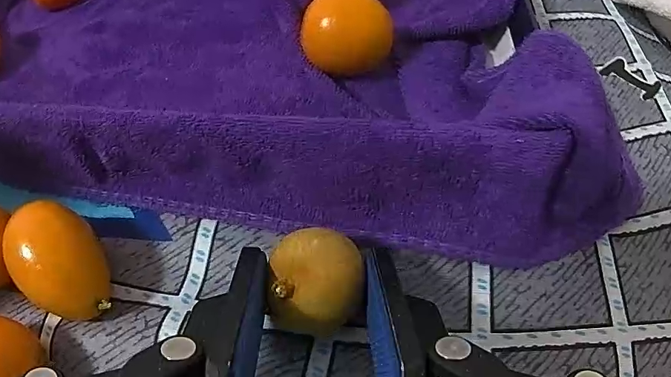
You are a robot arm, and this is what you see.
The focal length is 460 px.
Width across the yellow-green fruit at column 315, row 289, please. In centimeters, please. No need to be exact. 2 centimeters
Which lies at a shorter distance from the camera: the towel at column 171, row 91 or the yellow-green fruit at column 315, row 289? the yellow-green fruit
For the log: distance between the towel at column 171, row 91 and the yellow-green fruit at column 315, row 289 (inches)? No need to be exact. 4 inches
